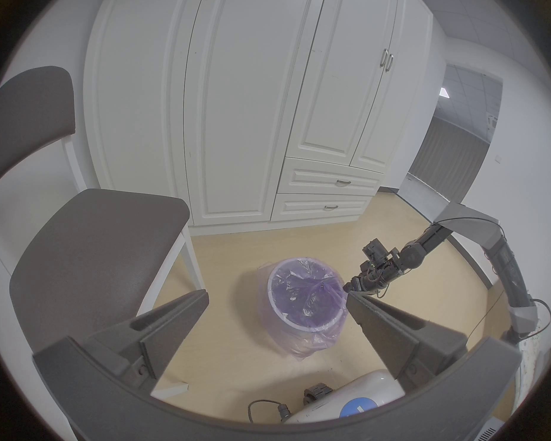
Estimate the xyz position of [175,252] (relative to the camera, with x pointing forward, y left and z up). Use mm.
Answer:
(273, 201, -65)

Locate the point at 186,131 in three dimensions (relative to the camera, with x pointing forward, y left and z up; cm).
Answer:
(43.7, 30.5, 30.5)

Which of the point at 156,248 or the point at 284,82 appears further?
the point at 284,82

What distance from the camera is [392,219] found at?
4.635 feet

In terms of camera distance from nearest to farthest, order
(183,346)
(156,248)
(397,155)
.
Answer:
(156,248) → (183,346) → (397,155)

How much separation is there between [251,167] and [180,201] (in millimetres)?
388

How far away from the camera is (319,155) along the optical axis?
68.0cm

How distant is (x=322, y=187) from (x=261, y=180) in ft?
1.16

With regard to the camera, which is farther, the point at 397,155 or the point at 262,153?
the point at 397,155

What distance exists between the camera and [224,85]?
0.38 meters

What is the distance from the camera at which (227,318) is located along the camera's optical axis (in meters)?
0.50

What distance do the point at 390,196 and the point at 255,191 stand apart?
2287 mm

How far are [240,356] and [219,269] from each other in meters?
0.37

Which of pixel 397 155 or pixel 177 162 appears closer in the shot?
pixel 177 162

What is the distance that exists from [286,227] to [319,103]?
0.69 meters

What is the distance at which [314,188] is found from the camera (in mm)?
803

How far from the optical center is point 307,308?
43.0cm

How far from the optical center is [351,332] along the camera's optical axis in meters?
0.52

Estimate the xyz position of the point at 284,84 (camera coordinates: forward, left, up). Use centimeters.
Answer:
(43.1, -3.2, 48.2)

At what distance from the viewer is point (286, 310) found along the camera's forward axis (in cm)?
42.7

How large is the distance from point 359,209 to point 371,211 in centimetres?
45.9

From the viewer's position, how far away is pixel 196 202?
633 mm

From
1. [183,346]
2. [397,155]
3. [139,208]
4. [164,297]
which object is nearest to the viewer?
[139,208]
